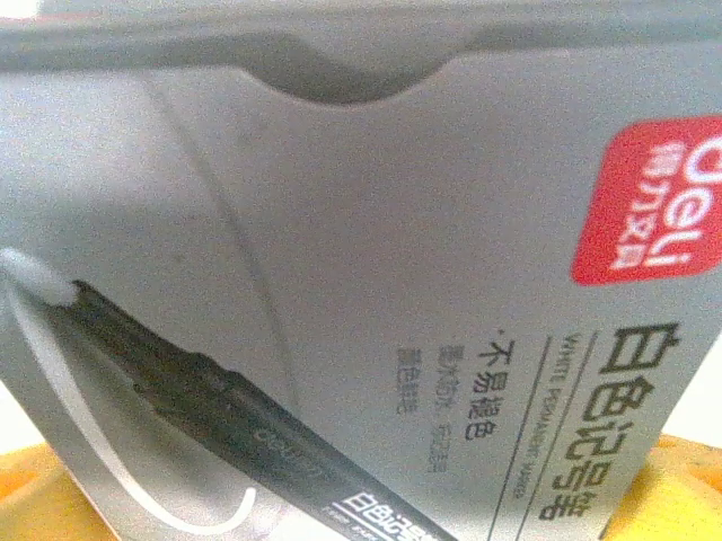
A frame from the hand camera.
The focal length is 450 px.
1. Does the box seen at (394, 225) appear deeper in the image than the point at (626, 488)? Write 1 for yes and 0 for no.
0
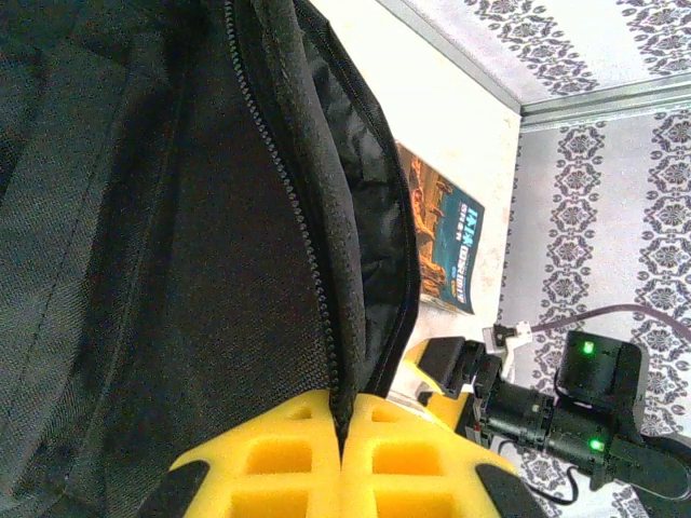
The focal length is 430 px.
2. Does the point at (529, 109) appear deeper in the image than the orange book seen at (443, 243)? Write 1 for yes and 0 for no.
1
